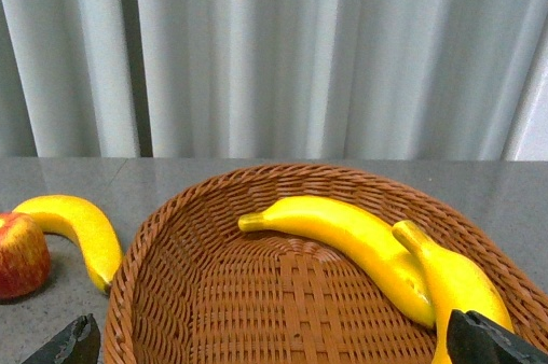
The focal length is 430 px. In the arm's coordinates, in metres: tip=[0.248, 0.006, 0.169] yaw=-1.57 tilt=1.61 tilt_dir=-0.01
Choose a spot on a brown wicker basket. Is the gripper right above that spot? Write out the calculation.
Brown wicker basket: at (259, 357)
Going straight down, the gripper lands: below the image
Offset right in the image ≈ 0.011 m
Offset up in the image ≈ 0.130 m
Image right, in the arm's axes = (cos(yaw), sin(yaw)) = (cos(-1.57), sin(-1.57)) = (0.001, -1.000)
Image up, in the arm's axes = (-sin(yaw), cos(yaw)) = (1.000, 0.001)
Move = offset right * image right + offset up * image up = 0.011 * (0.001, -1.000) + 0.130 * (1.000, 0.001) = (0.130, -0.011) m
Goal = tip + move = (0.248, 0.006) + (0.130, -0.011) = (0.378, -0.005) m
Distance to move = sqrt(0.130^2 + (-0.011)^2) = 0.130 m
Lined up (within 0.02 m)? 0.130 >= 0.02, so no
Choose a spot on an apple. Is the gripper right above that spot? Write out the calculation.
Apple: at (0, 253)
Going straight down, the gripper lands: below the image
Offset right in the image ≈ -0.178 m
Offset up in the image ≈ 0.195 m
Image right, in the arm's axes = (cos(yaw), sin(yaw)) = (cos(-1.57), sin(-1.57)) = (0.001, -1.000)
Image up, in the arm's axes = (-sin(yaw), cos(yaw)) = (1.000, 0.001)
Move = offset right * image right + offset up * image up = -0.178 * (0.001, -1.000) + 0.195 * (1.000, 0.001) = (0.195, 0.178) m
Goal = tip + move = (0.248, 0.006) + (0.195, 0.178) = (0.443, 0.184) m
Distance to move = sqrt(0.195^2 + 0.178^2) = 0.264 m
Lined up (within 0.02 m)? 0.264 >= 0.02, so no
